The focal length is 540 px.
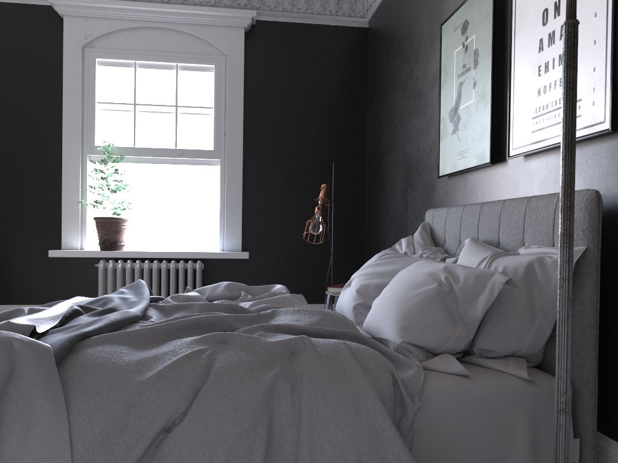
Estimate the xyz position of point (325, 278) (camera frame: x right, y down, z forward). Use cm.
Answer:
(19, 41, 603)

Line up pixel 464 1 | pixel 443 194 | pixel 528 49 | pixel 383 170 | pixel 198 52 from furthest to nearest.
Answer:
pixel 198 52, pixel 383 170, pixel 443 194, pixel 464 1, pixel 528 49

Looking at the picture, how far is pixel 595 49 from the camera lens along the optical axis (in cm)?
214

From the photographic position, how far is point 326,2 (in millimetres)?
5938

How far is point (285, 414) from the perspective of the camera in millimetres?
1808

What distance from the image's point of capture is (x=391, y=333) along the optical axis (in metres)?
2.24

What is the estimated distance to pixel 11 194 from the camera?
18.3ft

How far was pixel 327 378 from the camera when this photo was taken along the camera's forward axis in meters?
1.88

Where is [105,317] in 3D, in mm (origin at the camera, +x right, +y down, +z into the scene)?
(-865, 320, 2271)

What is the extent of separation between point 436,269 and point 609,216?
2.31ft

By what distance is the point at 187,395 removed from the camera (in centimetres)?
179

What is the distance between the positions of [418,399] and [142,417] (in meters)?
0.94

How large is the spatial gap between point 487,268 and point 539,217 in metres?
0.31

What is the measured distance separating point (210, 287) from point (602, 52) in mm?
2291

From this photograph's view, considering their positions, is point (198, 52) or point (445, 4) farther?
point (198, 52)

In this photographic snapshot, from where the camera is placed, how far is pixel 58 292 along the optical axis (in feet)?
18.5

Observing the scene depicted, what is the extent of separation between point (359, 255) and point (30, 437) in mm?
4707

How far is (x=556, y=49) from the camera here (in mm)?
2398

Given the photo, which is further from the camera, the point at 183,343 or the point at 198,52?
the point at 198,52

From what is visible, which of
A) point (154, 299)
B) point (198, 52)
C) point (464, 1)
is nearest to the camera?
point (154, 299)

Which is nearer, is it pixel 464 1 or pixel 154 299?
pixel 154 299

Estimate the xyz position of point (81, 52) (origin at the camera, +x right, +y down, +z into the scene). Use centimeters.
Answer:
(-234, -196, 552)

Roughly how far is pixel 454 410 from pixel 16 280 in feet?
16.8
